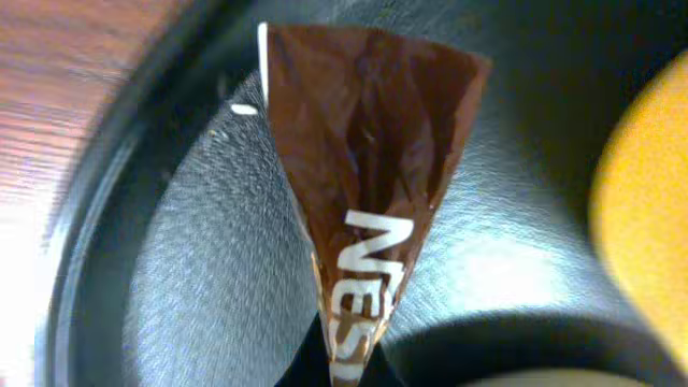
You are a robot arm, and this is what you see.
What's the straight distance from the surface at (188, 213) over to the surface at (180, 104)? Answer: 3.2 cm
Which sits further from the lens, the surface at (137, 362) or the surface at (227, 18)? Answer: the surface at (137, 362)
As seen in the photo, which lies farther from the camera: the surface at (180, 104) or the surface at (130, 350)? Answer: the surface at (130, 350)
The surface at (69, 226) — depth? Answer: 10.5 cm
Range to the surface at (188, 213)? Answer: 10.4 cm
